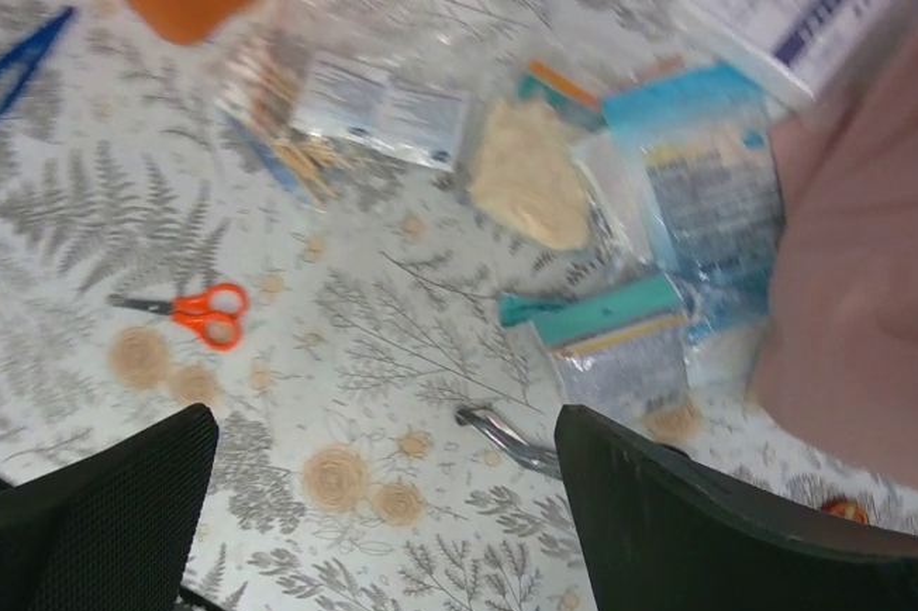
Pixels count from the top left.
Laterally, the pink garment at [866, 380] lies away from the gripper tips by 7 in right.
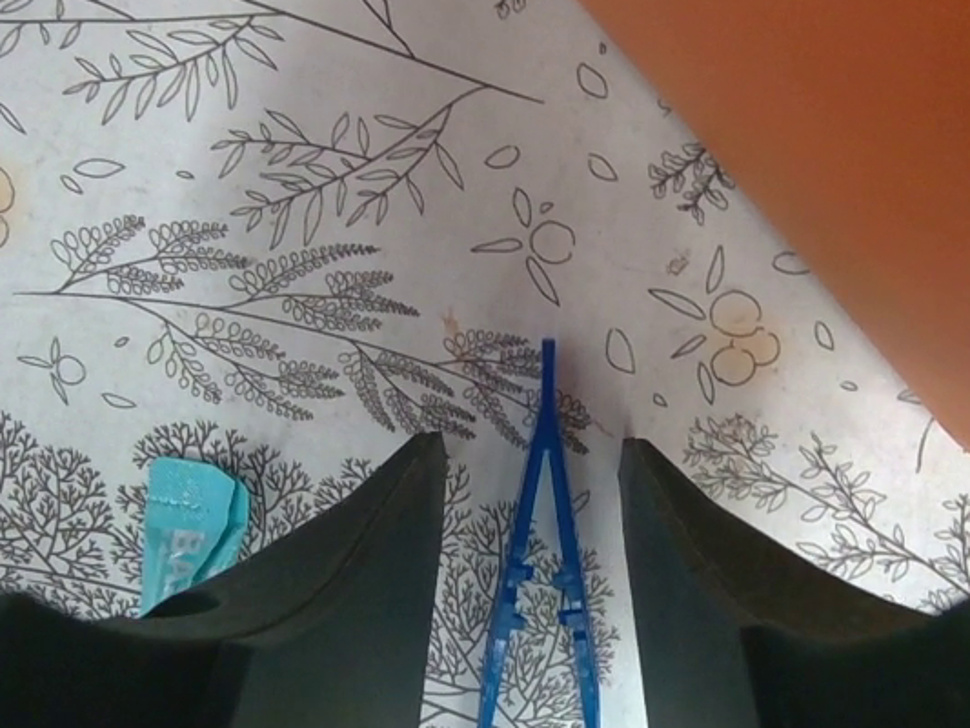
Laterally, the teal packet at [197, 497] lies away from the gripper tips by 3 in left.
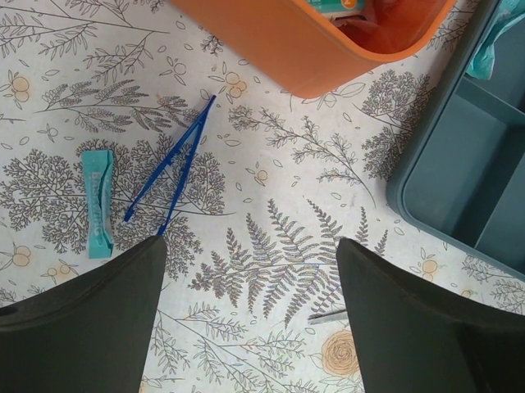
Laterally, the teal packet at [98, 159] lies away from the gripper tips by 4 in left.
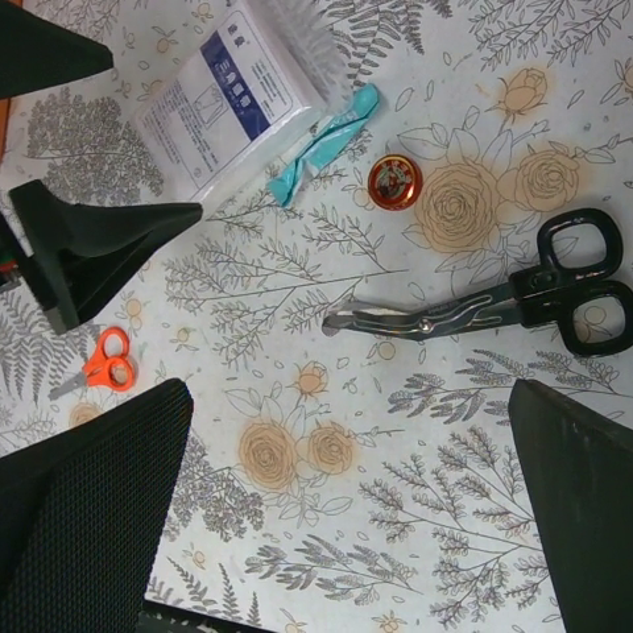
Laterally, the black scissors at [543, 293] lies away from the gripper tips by 3 in right.
